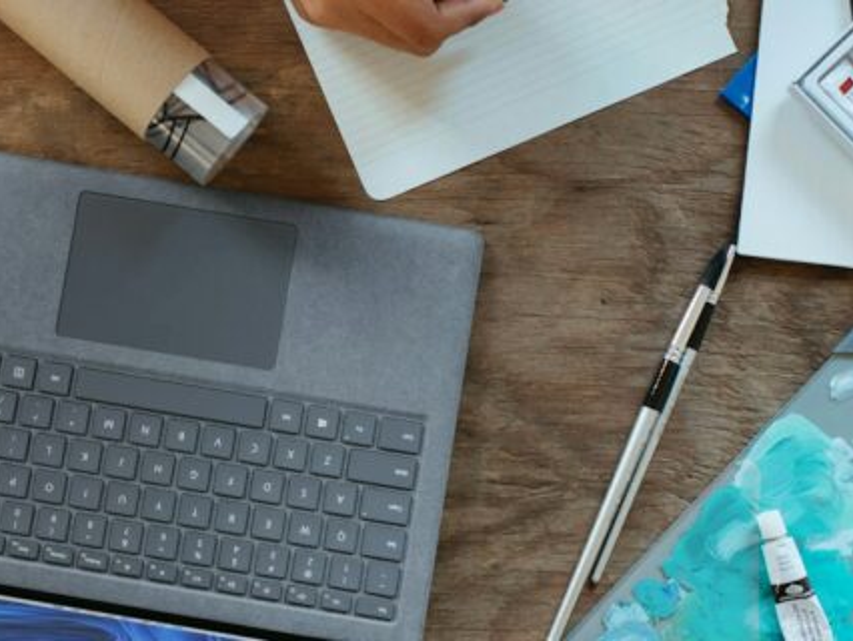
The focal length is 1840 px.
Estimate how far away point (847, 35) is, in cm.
93.5
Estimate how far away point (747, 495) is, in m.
0.975
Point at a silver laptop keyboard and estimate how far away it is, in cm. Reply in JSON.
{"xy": [145, 477], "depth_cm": 95.7}
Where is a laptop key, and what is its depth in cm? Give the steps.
Pixel: (171, 397)
Endpoints: (73, 381), (267, 411)
Span in the image = √((267 − 73)² + (411 − 381)²) = 196 px
Physical span ≈ 10.2 cm
Distance from the camera = focal length × physical span / span in the image = 1840 × 10.2 / 196 = 95.8 cm
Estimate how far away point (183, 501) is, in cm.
95.5
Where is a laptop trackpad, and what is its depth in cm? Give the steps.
Pixel: (177, 281)
Endpoints: (69, 265), (287, 297)
Span in the image = √((287 − 69)² + (297 − 265)²) = 220 px
Physical span ≈ 11.5 cm
Distance from the camera = focal length × physical span / span in the image = 1840 × 11.5 / 220 = 96.2 cm
